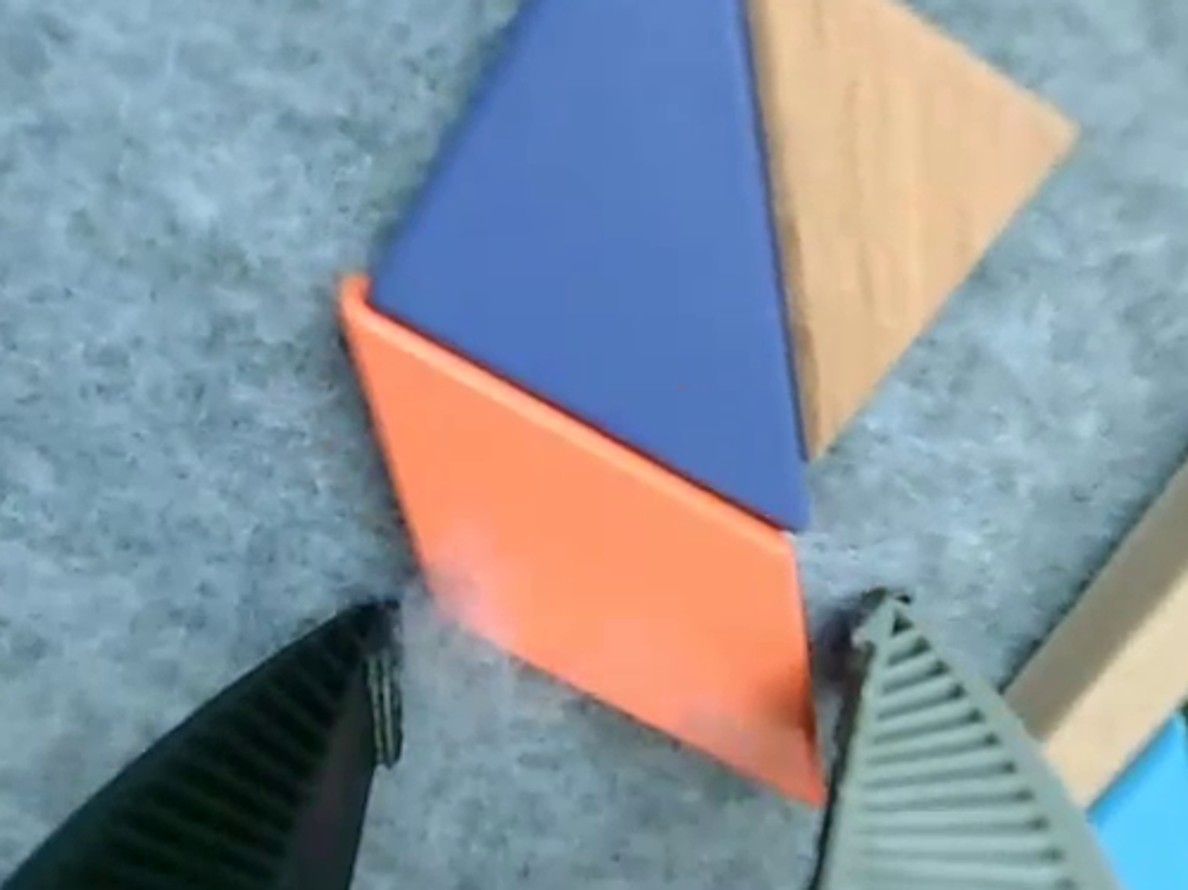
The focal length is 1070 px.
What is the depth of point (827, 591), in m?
0.112
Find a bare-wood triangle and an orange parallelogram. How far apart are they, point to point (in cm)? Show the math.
Bare-wood triangle: pixel (879, 160), depth ≈ 8.6 cm
Orange parallelogram: pixel (582, 574), depth ≈ 10.5 cm
Offset in the image plane ≈ 4.1 cm
Depth offset = 10.5 - 8.6 = 1.9 cm
Total distance = √(offset in the image plane² + depth offset²) = √(4.1² + 1.9²) = 4.5 cm
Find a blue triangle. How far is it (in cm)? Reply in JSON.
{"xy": [617, 253], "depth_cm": 9.0}
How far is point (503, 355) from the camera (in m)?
0.095
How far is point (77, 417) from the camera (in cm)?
10.4
